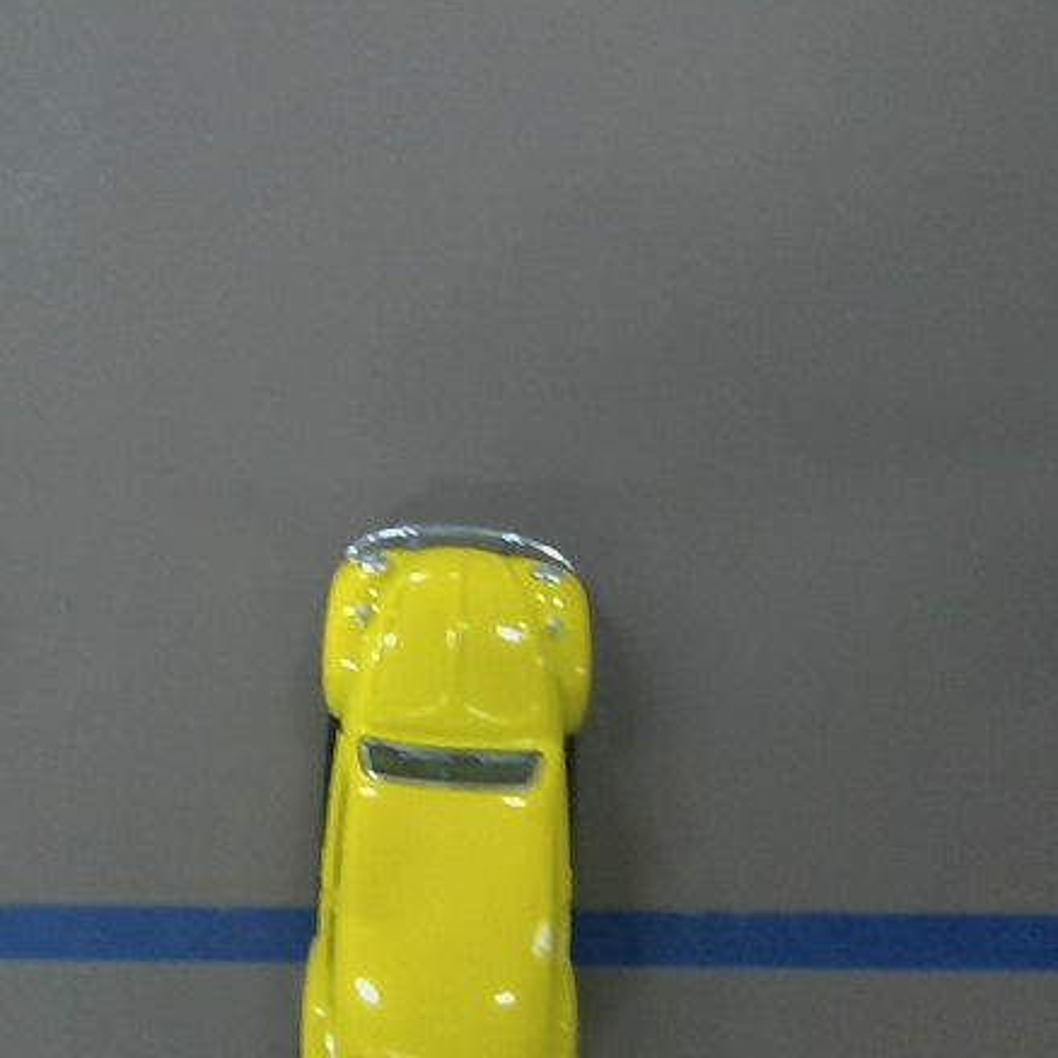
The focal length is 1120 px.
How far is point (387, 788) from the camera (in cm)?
18.5
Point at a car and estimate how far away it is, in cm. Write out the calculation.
Position in the image: (460, 624)
Endpoints: (327, 789), (568, 799)
Size in the image = sqrt((568 - 327)^2 + (799 - 789)^2) = 241 px
Physical size: about 4.1 cm
Depth = focal length * physical size / size in the image = 1120 * 4.1 / 241 = 19.1 cm
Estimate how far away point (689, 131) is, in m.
0.239
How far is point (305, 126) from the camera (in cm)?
24.3
